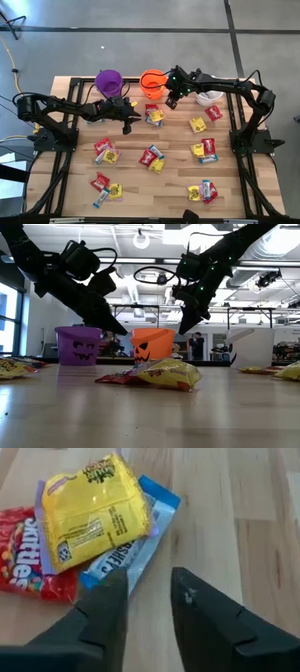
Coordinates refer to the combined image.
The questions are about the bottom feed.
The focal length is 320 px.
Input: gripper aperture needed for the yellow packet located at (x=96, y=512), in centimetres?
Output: 7.2 centimetres
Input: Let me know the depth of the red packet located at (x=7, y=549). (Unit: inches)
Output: 8.0 inches
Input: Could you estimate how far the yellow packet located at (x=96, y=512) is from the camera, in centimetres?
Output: 20.4 centimetres
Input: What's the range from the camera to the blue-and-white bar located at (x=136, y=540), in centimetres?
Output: 19.3 centimetres
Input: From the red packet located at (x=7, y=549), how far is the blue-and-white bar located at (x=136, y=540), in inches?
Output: 3.3 inches
